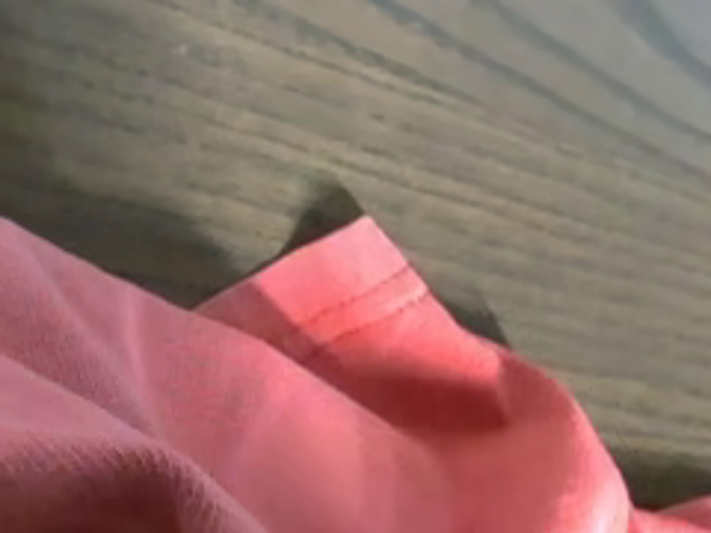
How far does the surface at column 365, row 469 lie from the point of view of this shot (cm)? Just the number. 18.5
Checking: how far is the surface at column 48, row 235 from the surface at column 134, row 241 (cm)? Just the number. 1.6
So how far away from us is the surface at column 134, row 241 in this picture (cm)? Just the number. 16.9
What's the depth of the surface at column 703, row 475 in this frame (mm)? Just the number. 270
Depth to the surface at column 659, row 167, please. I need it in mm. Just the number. 266
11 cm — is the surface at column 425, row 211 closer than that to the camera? nope
